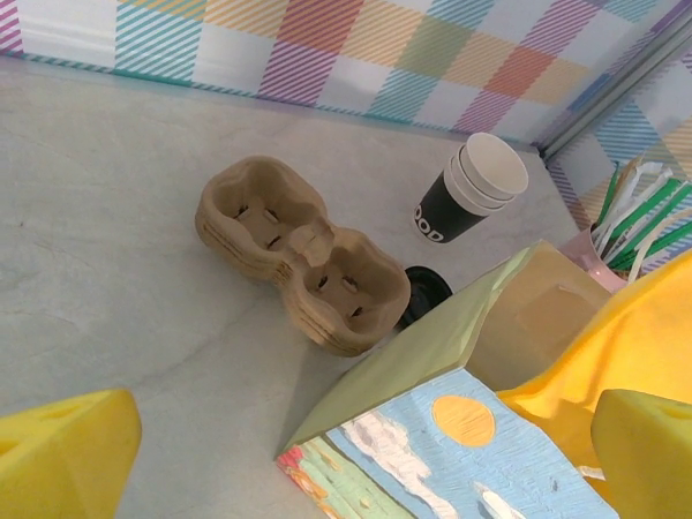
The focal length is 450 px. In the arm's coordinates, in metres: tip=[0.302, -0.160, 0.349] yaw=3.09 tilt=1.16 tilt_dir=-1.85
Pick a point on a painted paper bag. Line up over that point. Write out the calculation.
Painted paper bag: at (450, 427)
Spot straight below the gripper: below the image
Error right in the image ≈ 0.093 m
Error up in the image ≈ 0.032 m
Image right, in the arm's axes = (cos(yaw), sin(yaw)) = (cos(3.09), sin(3.09)) = (-0.999, 0.052)
Image up, in the arm's axes = (-sin(yaw), cos(yaw)) = (-0.052, -0.999)
Move = error right × image right + error up × image up = 0.093 × (-0.999, 0.052) + 0.032 × (-0.052, -0.999) = (-0.095, -0.027) m
Target = tip + move = (0.302, -0.160) + (-0.095, -0.027) = (0.207, -0.187) m
Length of the move = √((-0.095)² + (-0.027)²) = 0.099 m
Lined up before the move (within 0.02 m)? 0.099 ≥ 0.02, so no
